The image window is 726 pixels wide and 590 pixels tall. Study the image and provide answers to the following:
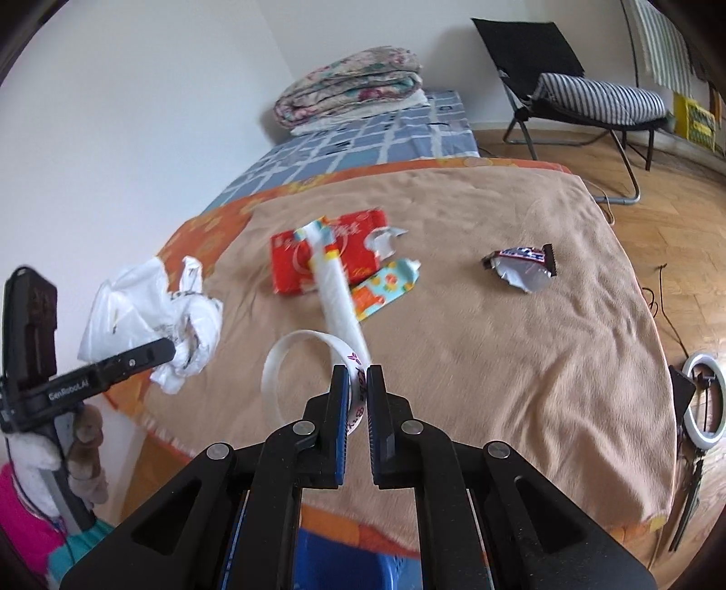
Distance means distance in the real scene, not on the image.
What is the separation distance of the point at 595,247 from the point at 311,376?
0.374m

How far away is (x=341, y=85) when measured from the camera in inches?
39.01

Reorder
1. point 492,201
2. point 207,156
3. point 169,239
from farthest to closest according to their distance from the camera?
point 207,156, point 169,239, point 492,201

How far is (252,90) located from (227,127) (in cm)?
33.9

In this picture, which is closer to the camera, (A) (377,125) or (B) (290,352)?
(B) (290,352)

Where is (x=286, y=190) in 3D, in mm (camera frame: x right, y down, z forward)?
(-177, -277, 644)

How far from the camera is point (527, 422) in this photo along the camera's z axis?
0.174m

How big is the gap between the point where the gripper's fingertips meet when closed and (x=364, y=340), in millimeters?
143

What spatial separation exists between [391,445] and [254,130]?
4.986 feet

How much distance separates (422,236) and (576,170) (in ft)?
3.833

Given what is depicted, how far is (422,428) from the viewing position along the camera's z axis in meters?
0.073

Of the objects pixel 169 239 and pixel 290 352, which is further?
pixel 169 239

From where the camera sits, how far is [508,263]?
0.824 feet

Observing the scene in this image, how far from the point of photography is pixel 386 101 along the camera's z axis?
103.1 cm

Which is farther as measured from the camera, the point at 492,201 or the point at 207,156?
the point at 207,156

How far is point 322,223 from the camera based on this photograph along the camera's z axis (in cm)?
32.2

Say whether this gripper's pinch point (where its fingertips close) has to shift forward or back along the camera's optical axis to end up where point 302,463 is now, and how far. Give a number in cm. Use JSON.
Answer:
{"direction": "back", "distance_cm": 6.6}

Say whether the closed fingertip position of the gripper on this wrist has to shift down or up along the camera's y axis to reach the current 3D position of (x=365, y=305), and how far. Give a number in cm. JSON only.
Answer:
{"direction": "up", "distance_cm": 3.2}

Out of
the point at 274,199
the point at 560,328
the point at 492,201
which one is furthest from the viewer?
the point at 274,199

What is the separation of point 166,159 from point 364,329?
1.025 meters

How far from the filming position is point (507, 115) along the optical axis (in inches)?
48.90

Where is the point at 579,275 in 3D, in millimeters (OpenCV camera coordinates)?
(246, -28, 237)

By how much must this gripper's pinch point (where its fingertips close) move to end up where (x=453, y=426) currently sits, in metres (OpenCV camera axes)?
(0.074, 0.061, 0.065)

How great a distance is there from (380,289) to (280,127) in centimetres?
150.5

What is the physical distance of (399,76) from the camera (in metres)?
0.909

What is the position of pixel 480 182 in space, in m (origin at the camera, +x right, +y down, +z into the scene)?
(0.200, -0.194, 0.394)

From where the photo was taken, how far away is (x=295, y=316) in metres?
0.323
